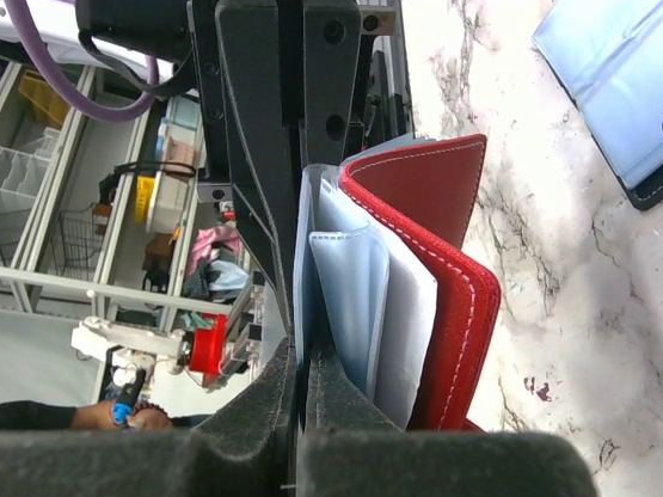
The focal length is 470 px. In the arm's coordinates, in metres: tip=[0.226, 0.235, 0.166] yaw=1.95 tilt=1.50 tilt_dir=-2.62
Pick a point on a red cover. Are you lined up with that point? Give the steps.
Red cover: pixel (417, 188)
Going straight down, the gripper lands at: (642, 403)
Offset right in the picture ≈ 0.030 m (as if seen from straight overhead; perspective puts the point's pixel left of the landing spot)
Offset up in the picture ≈ 0.053 m
Picture right, in the arm's axes = (cos(yaw), sin(yaw)) = (cos(1.95), sin(1.95)) = (-0.370, 0.929)
Picture up, in the arm's axes = (-sin(yaw), cos(yaw)) = (-0.929, -0.370)
Move = offset right · picture right + offset up · picture up = 0.030 · (-0.370, 0.929) + 0.053 · (-0.929, -0.370) = (-0.060, 0.008) m
New position = tip + move = (0.226, 0.235) + (-0.060, 0.008) = (0.166, 0.243) m
Distance to move = √((-0.060)² + 0.008²) = 0.061 m
Lined up (within 0.02 m)? 0.061 ≥ 0.02, so no
